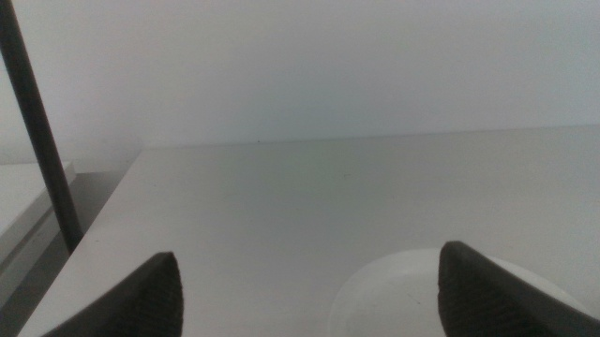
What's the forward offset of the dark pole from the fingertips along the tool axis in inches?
About 11.1 in.
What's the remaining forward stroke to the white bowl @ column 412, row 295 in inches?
About 7.0 in.
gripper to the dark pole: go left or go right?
Left.
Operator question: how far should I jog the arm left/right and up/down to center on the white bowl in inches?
Right by 3.4 in and down by 5.9 in.
